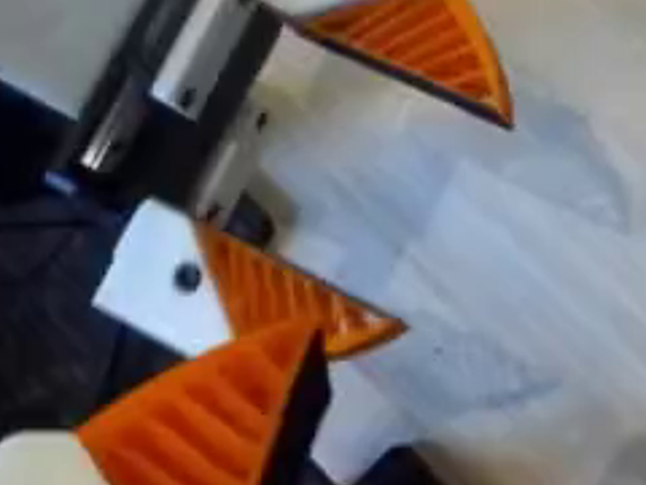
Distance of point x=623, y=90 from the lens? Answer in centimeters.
The camera is 46.5 cm from point x=623, y=90.
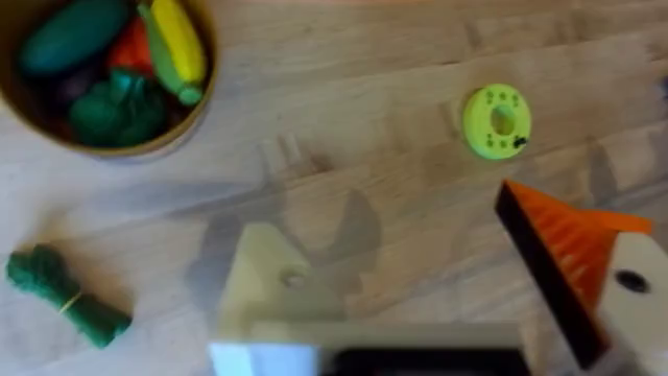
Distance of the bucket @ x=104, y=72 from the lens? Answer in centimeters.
The camera is 30.6 cm from the bucket @ x=104, y=72.
